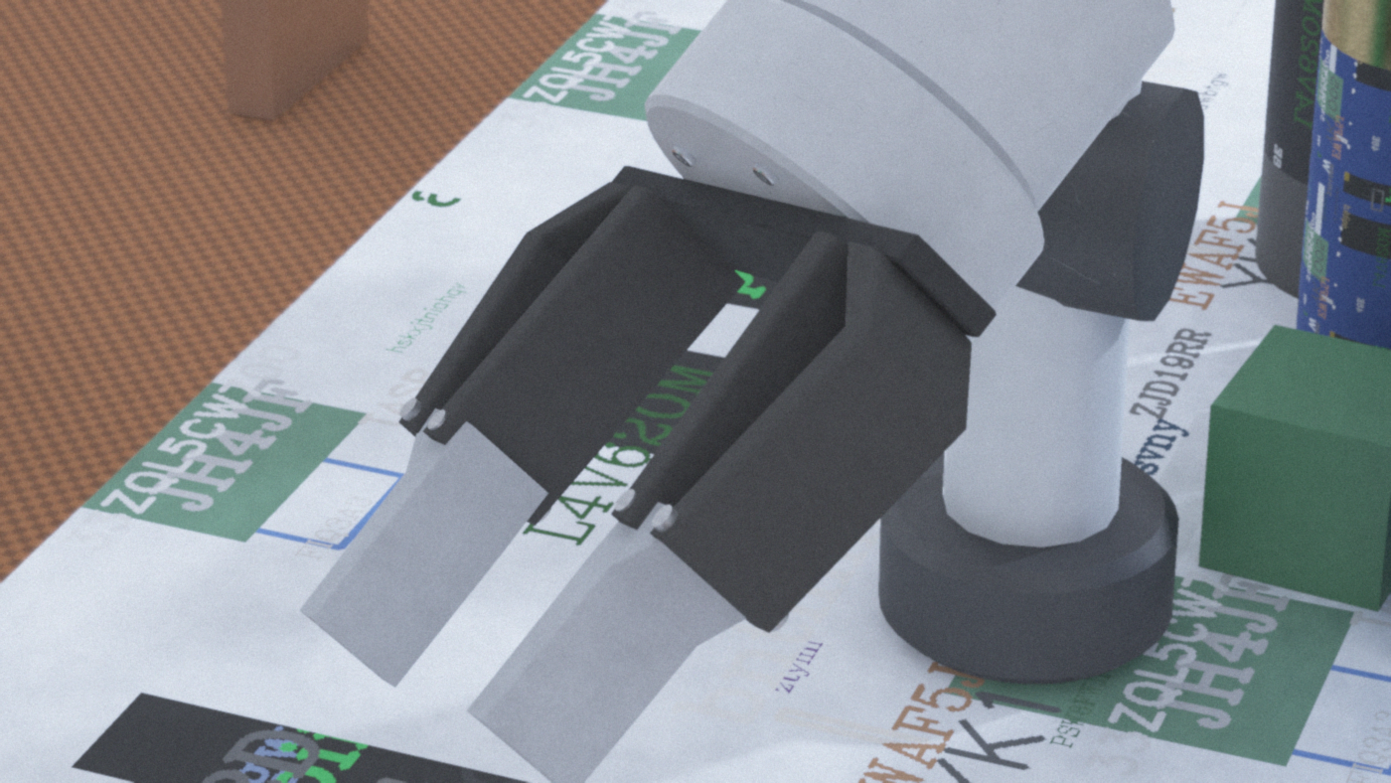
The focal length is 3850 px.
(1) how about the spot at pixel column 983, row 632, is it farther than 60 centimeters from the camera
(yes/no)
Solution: yes
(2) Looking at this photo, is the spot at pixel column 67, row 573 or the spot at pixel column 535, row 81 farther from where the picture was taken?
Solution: spot at pixel column 535, row 81
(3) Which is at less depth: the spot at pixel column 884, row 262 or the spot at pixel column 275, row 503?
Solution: spot at pixel column 884, row 262
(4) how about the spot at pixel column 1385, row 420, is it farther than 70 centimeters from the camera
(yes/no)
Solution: yes
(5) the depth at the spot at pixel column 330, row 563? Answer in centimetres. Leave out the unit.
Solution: 107.7
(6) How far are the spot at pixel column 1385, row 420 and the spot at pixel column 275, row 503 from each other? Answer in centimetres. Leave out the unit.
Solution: 31.5
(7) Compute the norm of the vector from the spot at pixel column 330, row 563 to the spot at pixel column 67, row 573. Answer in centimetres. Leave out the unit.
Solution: 7.3
